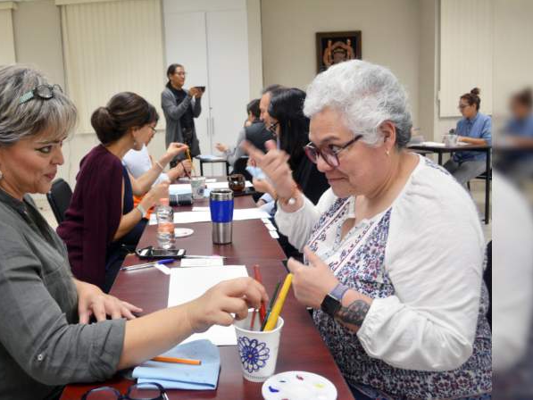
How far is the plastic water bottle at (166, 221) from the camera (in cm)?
187.4
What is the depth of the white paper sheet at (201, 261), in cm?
170.5
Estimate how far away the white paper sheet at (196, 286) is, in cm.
152.3
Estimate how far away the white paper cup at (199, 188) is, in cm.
297.7
